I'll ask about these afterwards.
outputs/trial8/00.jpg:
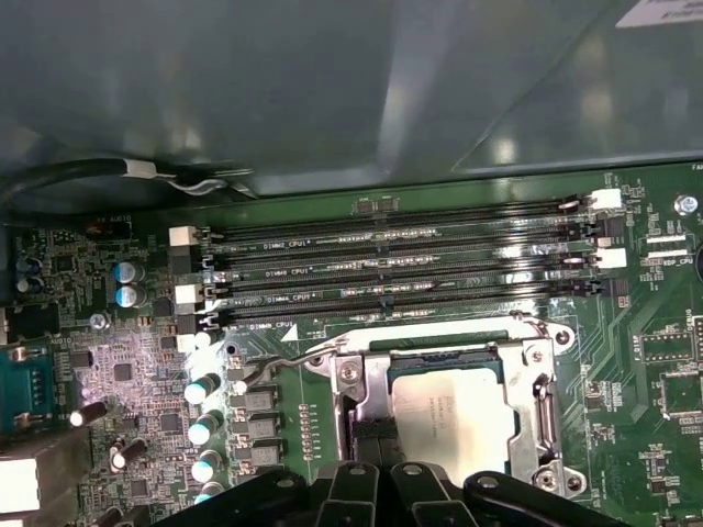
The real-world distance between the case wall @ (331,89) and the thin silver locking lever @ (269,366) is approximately 110 mm.
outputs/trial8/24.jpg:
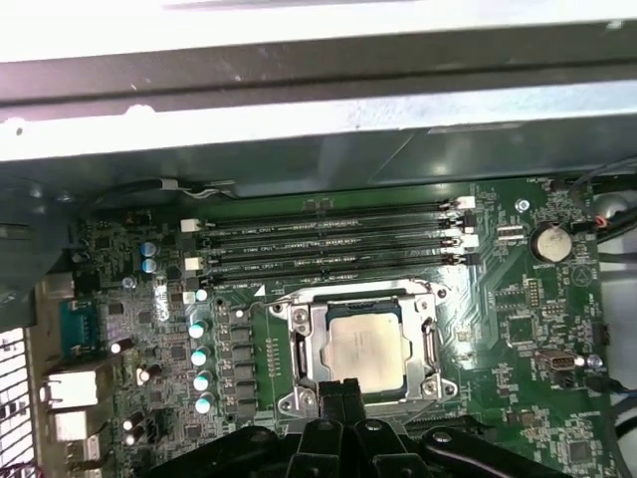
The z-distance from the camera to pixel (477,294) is 227 mm.
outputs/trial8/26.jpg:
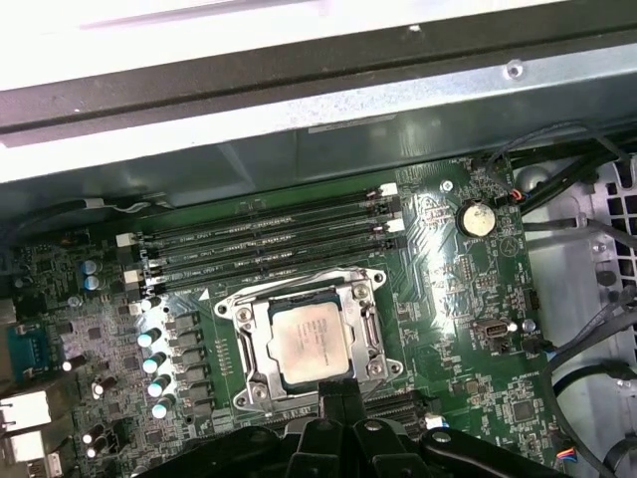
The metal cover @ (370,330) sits 231 mm from the camera.
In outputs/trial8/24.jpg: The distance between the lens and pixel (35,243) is 157 mm.
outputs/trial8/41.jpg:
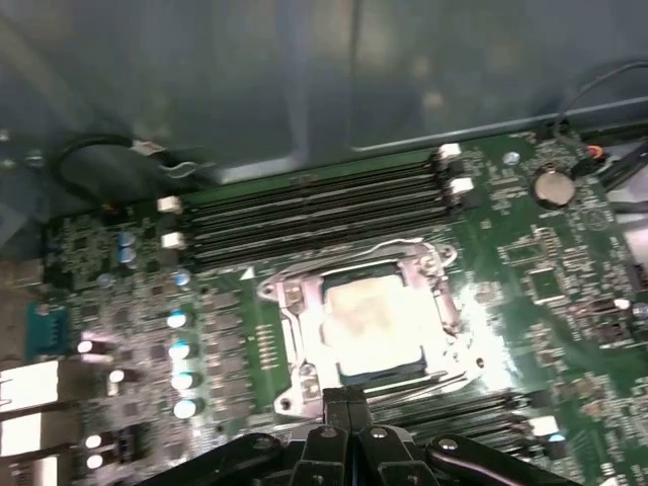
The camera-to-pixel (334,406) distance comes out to 137 mm.
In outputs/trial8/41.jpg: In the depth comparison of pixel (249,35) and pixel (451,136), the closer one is pixel (249,35).
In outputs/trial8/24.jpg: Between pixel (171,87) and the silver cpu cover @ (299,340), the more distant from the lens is the silver cpu cover @ (299,340).
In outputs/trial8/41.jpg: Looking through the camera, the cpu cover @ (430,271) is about 200 mm away.
